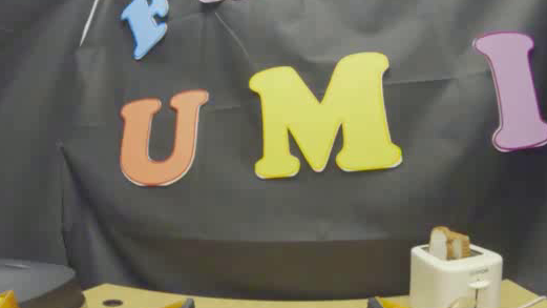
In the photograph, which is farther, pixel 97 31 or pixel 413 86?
pixel 97 31

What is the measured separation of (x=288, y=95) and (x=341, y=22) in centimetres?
26.2

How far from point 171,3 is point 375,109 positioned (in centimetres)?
87.6

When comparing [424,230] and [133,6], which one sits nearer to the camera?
[424,230]

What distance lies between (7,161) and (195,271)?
79.9 centimetres

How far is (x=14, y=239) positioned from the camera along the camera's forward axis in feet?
2.964

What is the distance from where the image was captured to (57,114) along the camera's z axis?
1146mm

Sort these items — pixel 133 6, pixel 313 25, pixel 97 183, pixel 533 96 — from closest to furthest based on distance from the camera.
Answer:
pixel 533 96 → pixel 313 25 → pixel 97 183 → pixel 133 6

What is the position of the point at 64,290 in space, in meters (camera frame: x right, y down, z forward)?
(-0.245, 0.174, 0.316)

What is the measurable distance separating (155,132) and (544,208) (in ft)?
3.546

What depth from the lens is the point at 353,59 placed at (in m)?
0.796

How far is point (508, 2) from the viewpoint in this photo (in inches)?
24.67

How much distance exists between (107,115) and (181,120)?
34.7 cm

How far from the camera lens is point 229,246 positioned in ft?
2.800

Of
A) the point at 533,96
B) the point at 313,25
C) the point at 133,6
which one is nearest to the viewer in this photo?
the point at 533,96

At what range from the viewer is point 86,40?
1255 millimetres

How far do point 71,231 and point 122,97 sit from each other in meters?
0.580

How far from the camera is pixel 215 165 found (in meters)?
0.916

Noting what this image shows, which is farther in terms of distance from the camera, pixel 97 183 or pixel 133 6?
pixel 133 6

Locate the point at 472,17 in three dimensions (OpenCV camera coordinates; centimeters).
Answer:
(47.4, -38.4, 67.3)

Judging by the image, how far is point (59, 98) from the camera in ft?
3.800

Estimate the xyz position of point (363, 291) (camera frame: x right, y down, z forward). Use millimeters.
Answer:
(215, 365, 736)

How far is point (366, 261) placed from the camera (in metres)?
0.732
